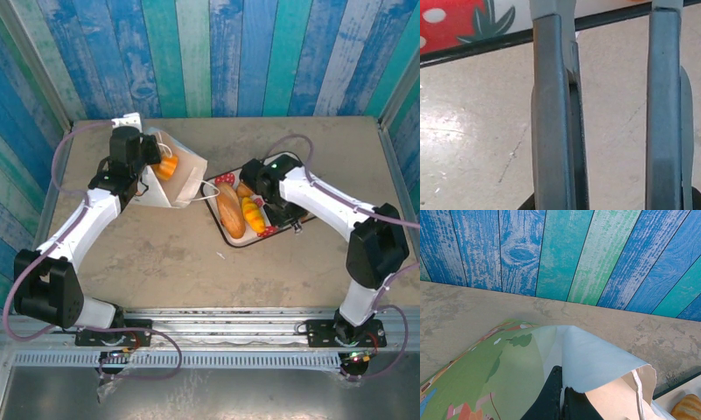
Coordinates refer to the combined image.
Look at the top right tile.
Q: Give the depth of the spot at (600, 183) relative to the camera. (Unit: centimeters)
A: around 25.5 centimeters
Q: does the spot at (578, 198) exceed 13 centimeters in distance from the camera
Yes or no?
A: no
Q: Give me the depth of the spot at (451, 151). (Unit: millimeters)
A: around 209 millimeters
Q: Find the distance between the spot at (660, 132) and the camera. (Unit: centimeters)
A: around 7.6 centimeters
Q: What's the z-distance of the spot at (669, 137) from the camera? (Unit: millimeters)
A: around 75 millimeters
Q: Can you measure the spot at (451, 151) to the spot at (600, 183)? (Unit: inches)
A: around 4.1 inches
